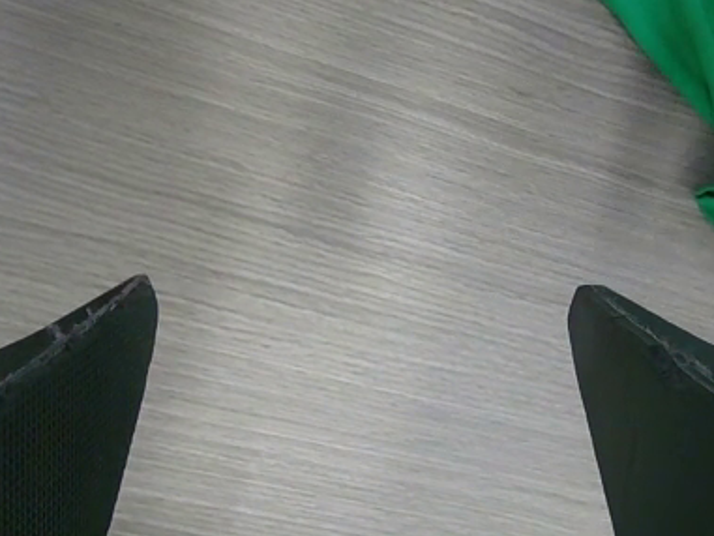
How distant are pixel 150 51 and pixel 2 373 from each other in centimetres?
21.9

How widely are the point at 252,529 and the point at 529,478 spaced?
0.128 meters

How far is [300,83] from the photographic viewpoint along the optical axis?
300mm

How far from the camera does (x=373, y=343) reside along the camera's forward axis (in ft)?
1.069

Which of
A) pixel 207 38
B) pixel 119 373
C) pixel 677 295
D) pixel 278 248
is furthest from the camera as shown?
pixel 677 295

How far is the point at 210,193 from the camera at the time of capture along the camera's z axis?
0.994 feet

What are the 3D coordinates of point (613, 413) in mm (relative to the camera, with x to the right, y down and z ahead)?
(43, 24, 124)

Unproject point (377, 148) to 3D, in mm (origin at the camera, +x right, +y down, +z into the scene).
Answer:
(9, -51, 310)

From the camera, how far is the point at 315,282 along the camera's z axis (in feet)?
1.039

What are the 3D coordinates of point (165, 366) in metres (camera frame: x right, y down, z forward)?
(-0.079, 0.040, 0.314)

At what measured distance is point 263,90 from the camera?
0.979ft

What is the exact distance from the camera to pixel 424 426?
1.105 ft

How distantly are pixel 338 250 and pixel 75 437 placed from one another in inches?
8.26

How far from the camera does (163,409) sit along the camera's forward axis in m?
0.317

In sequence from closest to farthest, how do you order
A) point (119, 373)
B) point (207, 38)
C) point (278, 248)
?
1. point (119, 373)
2. point (207, 38)
3. point (278, 248)

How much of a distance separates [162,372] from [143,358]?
0.584ft

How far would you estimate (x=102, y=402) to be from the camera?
12.1 centimetres

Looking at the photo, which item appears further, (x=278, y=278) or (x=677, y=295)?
(x=677, y=295)

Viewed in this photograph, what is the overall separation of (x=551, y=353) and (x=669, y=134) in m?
0.115

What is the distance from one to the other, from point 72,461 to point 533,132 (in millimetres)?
256

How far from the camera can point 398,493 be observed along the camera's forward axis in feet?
1.118

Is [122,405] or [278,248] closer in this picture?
[122,405]

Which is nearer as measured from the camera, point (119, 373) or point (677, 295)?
point (119, 373)
